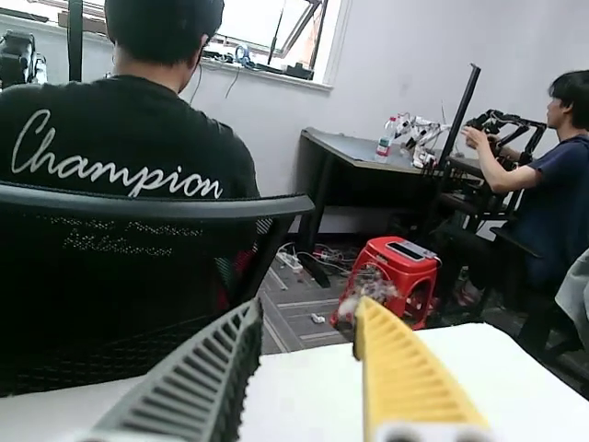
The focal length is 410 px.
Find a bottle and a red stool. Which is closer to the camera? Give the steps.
Bottle: at (383, 151), depth ≈ 195.7 cm
Red stool: at (406, 264), depth ≈ 161.8 cm
Depths: 161.8 < 195.7
Closer: red stool
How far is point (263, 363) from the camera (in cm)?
49.6
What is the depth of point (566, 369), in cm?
176.7
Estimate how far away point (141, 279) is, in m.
0.537
